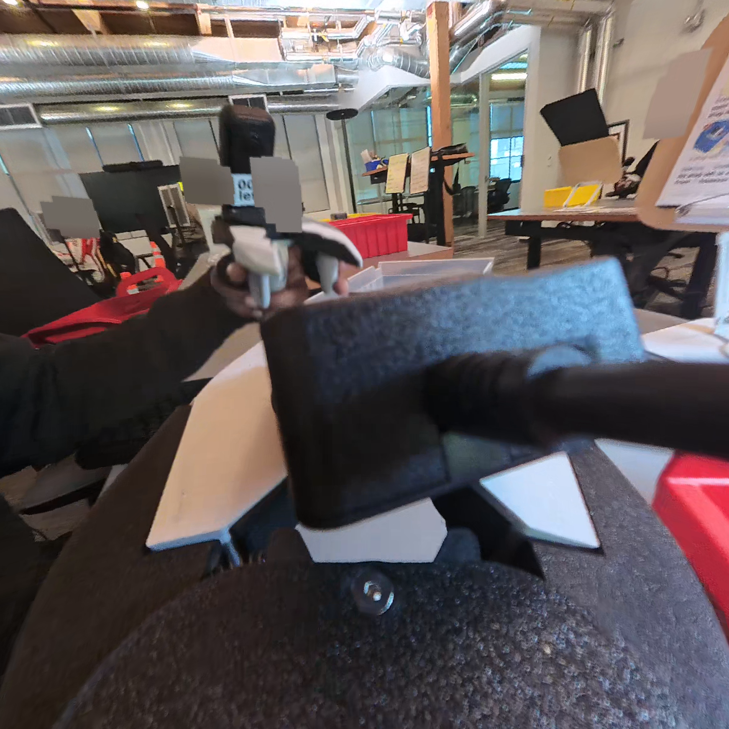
Say whether the hub at column 406, row 388 sits closer to the lens than the red bin at column 723, row 531 does.
Answer: yes
From where the camera sits, does the surface at column 131, row 83 lie nearer than the surface at column 469, row 626?
Answer: no
Please report how much more distance separates the camera from the surface at column 523, row 201 than from the surface at column 100, row 298. Tell me briefly.
Answer: By about 3682 millimetres.
Pick the nearer of the surface at column 147, row 713 and the surface at column 381, row 260. Answer in a sentence.
Answer: It's the surface at column 147, row 713.
Can you estimate how far the surface at column 381, row 260 is from the red bin at column 723, row 531? Answer in a sentence.
Answer: It's about 875 millimetres.
At what distance from the camera does the surface at column 183, row 33 appear? Tell me briefly.
Answer: Around 4319 millimetres.
